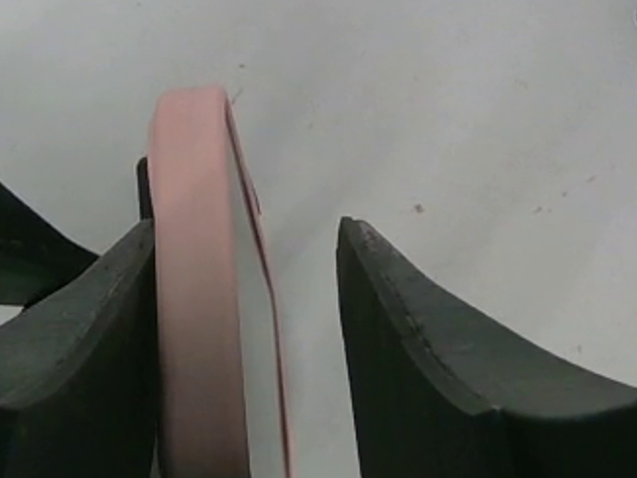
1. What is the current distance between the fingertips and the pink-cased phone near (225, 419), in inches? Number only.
1.9
